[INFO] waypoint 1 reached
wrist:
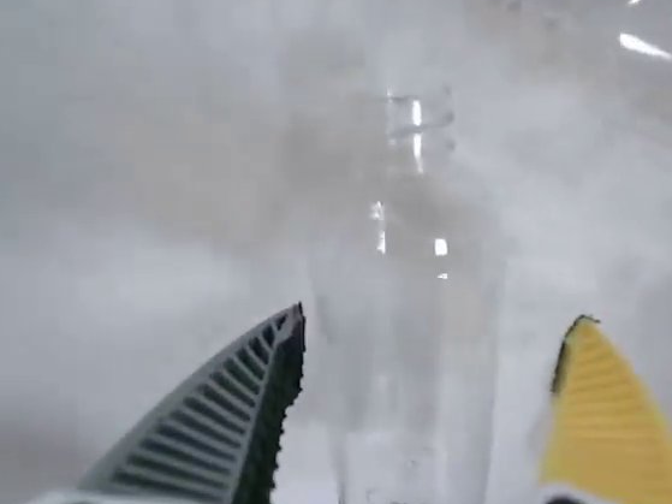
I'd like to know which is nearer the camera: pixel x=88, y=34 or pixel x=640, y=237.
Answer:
pixel x=88, y=34
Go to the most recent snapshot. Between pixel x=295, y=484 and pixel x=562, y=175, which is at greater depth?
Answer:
pixel x=295, y=484
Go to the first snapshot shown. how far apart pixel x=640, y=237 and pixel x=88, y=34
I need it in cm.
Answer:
14.8
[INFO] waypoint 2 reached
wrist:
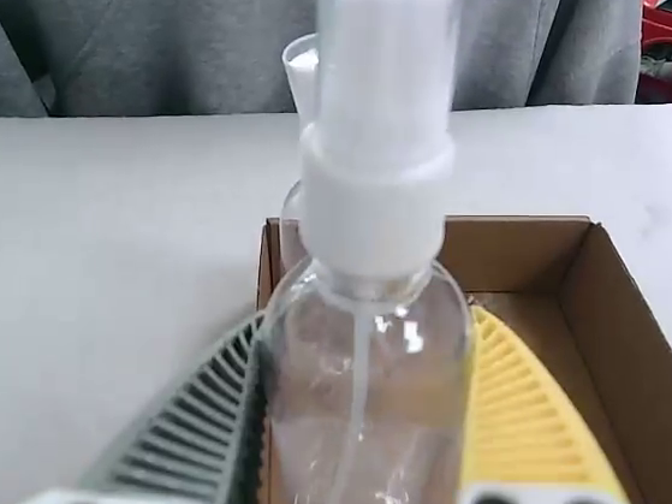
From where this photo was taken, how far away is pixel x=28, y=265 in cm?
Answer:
31.9
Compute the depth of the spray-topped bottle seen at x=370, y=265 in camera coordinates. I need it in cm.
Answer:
9.4
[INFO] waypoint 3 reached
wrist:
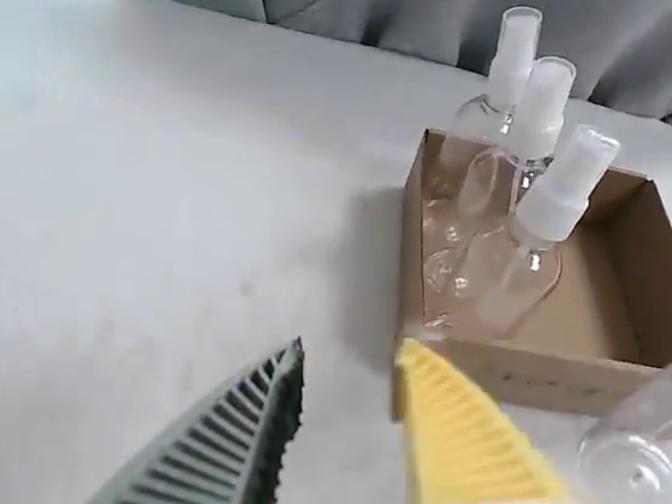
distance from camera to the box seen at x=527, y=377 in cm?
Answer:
27.0
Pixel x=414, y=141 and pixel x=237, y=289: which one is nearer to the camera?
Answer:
pixel x=237, y=289
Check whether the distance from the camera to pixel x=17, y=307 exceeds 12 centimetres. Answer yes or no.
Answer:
yes
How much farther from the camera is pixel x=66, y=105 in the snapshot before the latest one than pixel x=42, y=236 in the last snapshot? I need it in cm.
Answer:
13.6
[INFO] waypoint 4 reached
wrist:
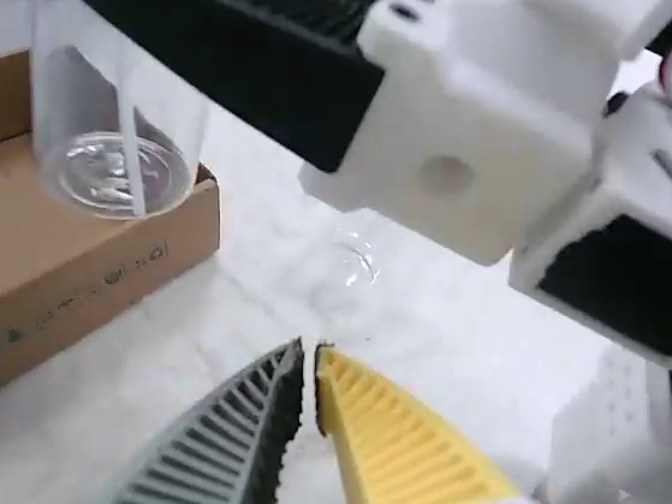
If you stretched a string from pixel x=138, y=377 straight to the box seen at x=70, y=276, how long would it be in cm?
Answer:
5.6
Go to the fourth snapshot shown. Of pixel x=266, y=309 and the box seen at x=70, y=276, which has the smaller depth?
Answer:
box seen at x=70, y=276
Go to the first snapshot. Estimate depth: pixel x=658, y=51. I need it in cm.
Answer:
12.6
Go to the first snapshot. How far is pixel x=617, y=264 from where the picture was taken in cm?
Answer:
14.9
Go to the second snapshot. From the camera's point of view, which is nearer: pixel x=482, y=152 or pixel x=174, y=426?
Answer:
pixel x=174, y=426
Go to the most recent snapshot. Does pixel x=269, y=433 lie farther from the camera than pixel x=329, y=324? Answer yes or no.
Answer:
no
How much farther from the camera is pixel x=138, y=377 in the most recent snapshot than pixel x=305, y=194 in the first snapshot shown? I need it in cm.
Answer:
11.3
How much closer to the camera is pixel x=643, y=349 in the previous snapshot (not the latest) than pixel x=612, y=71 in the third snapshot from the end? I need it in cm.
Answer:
12.6
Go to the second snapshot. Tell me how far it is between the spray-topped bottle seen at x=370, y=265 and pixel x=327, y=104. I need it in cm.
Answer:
2.8
